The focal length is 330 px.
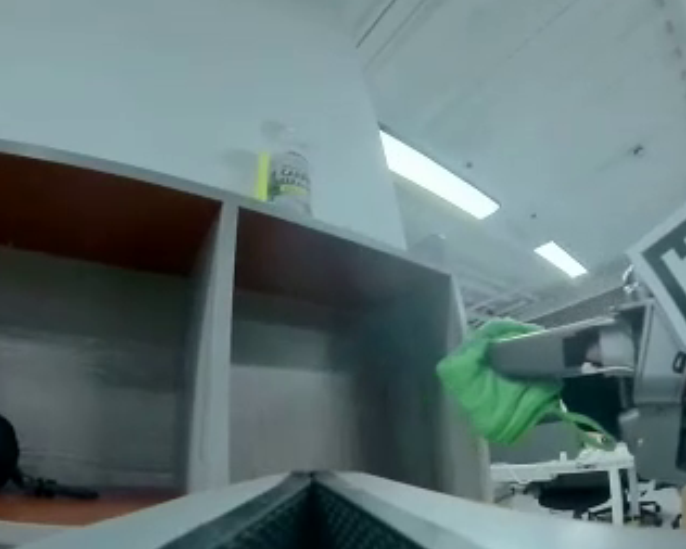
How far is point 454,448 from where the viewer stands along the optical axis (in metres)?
0.307

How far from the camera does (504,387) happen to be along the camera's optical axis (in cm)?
22.9

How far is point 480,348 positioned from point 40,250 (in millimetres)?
401

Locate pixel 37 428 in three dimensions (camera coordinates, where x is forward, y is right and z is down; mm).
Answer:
(177, -242, 118)

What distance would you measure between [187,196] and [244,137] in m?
0.276

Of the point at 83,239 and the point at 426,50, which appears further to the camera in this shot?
the point at 426,50

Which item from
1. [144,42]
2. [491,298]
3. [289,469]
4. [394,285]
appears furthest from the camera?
[491,298]

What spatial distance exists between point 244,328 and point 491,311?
5.072 metres

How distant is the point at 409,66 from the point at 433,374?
182.7cm

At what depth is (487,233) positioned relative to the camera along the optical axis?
10.338ft

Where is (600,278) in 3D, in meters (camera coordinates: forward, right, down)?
(4.188, 3.688, -0.026)

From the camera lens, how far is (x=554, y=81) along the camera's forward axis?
173.8 cm

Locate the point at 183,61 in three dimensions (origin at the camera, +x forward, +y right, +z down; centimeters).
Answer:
(44.9, -24.3, -35.0)

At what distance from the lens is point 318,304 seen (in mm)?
403

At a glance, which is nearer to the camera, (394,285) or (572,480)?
(394,285)

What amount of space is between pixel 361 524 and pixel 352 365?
12.67 inches

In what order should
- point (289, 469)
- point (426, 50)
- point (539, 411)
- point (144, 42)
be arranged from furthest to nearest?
point (426, 50) → point (144, 42) → point (289, 469) → point (539, 411)

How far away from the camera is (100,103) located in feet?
1.080

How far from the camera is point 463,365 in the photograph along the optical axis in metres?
0.253

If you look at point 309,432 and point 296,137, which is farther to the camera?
point 296,137

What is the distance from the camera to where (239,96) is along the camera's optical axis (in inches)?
19.12

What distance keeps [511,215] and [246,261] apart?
3.144m

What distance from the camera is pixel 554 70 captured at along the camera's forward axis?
167.8 cm
